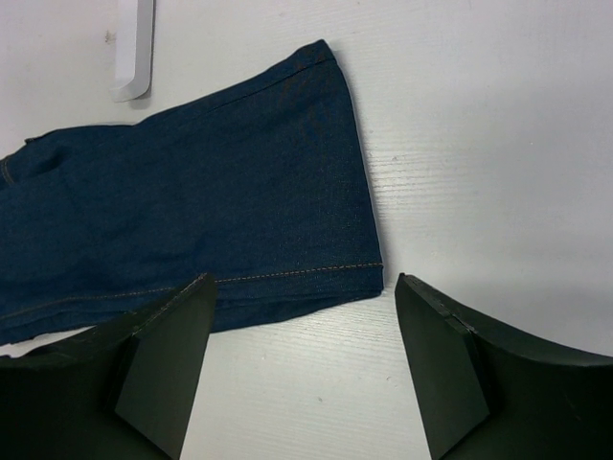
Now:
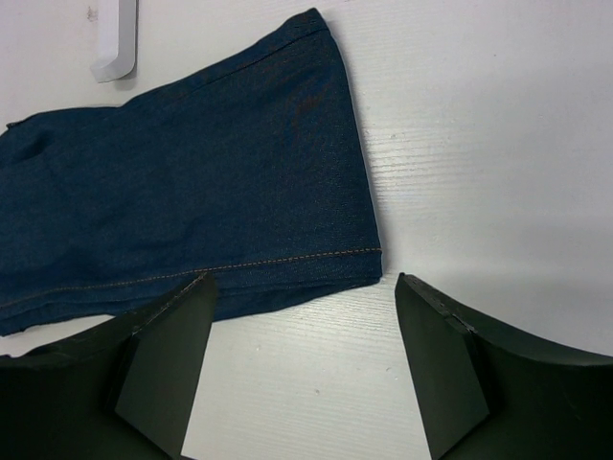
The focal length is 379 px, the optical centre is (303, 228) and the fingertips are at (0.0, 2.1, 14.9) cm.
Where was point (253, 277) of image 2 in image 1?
[261, 289]
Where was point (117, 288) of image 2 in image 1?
[129, 298]
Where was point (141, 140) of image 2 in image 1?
[155, 157]
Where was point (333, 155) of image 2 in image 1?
[339, 176]
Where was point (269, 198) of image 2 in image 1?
[277, 215]
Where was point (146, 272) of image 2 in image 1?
[157, 283]
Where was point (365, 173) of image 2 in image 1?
[368, 193]
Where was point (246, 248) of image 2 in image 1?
[254, 261]
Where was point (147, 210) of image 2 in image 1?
[158, 223]
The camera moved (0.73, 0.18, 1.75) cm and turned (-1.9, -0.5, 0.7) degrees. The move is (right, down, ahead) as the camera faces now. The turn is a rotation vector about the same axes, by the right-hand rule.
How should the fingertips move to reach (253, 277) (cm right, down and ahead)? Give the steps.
Match in image 1: (261, 289)
Lens distortion: small
Without the rotation = (261, 289) rotated by (1.9, 0.5, -0.7) degrees = (265, 277)
Shift in x = 265 - 253 = 12 px
Pixels from centre = 265 - 303 = -38 px
Depth = (focal length * move right - pixels from centre * move ahead) / shift = (379 * 0.73 - (-38) * 1.75) / 12 = (276.67 - (-66.5)) / 12 = 343.17 / 12 = 28.6 cm
Right of the camera = (x - centre x) * depth / focal length = (253 - 303) * 28.6 / 379 = -3.8 cm
Down from the camera = (y - centre y) * depth / focal length = (277 - 228) * 28.6 / 379 = 3.7 cm
Offset = (right, down, depth) - fingertips = (-3.8, 3.7, 28.6) - (0.0, 2.1, 14.9) = (-3.8, 1.6, 13.7) cm
Is that point where the fingertips would close? no
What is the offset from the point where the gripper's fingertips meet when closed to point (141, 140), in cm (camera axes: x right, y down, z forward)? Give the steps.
Match in image 1: (155, 157)
Lens distortion: small
Without the rotation = (155, 157) rotated by (1.9, 0.5, -0.7) degrees = (157, 146)
Shift in x = 157 - 141 = 16 px
Pixels from centre = 157 - 303 = -146 px
Depth = (focal length * move right - pixels from centre * move ahead) / shift = (379 * 0.73 - (-146) * 1.75) / 16 = (276.67 - (-255.5)) / 16 = 532.17 / 16 = 33.3 cm
Right of the camera: about -14.4 cm
Down from the camera: about -7.8 cm
Offset = (right, down, depth) - fingertips = (-14.4, -7.8, 33.3) - (0.0, 2.1, 14.9) = (-14.4, -9.9, 18.4) cm
Is that point where the fingertips would close? no
